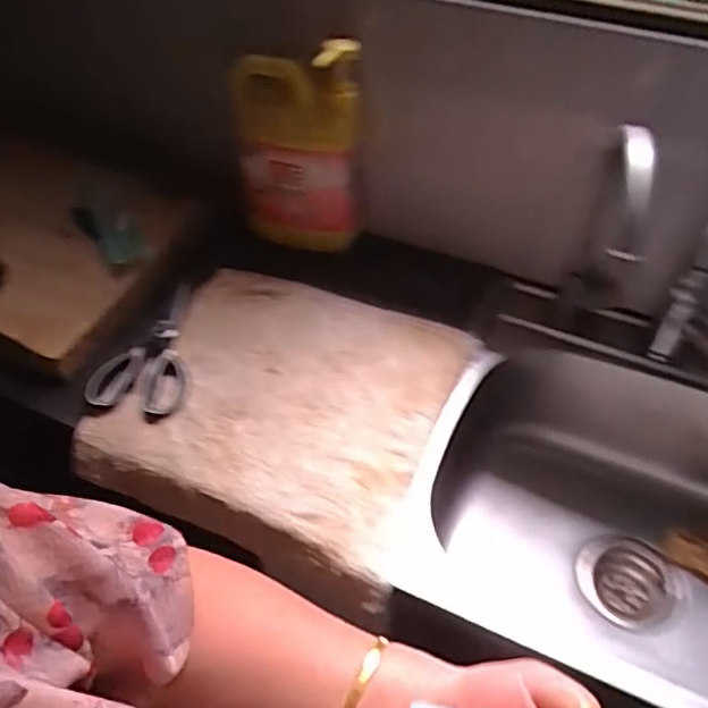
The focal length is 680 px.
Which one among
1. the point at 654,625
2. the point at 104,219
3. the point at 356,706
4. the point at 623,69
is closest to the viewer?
the point at 356,706

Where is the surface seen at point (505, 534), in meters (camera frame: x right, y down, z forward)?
(0.179, 0.214, 0.799)

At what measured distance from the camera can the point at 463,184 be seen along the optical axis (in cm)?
86.6

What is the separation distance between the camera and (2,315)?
730 millimetres

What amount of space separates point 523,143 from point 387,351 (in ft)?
1.022

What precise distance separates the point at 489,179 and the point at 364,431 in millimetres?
380

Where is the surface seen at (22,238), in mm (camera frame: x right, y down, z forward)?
(-411, -143, 837)

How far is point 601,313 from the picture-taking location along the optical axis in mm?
771

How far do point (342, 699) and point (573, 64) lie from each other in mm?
607

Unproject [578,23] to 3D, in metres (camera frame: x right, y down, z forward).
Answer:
(0.204, -0.301, 0.615)

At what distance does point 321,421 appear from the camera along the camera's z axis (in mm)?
673

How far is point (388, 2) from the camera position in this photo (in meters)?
0.654

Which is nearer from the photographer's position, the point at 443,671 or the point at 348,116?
the point at 443,671

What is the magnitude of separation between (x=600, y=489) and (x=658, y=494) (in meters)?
0.063

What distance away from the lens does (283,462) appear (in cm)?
64.3

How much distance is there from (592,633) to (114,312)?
2.028 ft

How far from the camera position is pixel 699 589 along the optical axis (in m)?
0.749

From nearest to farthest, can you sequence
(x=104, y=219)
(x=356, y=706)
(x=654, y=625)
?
(x=356, y=706)
(x=654, y=625)
(x=104, y=219)

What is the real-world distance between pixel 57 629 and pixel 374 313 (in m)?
0.538

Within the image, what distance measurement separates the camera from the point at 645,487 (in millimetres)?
785

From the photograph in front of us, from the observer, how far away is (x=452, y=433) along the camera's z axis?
69.1cm

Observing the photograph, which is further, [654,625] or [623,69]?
[654,625]

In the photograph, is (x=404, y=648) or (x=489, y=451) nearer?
(x=404, y=648)
